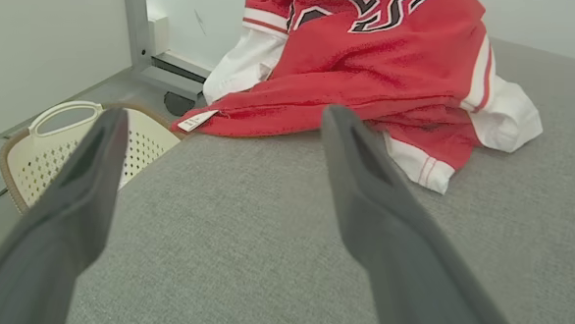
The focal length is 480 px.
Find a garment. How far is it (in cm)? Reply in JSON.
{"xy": [364, 39], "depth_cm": 34.5}
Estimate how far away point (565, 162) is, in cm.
31.9
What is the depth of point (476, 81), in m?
0.326
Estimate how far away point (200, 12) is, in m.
1.012
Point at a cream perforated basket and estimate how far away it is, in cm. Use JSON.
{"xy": [37, 149], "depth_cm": 76.3}
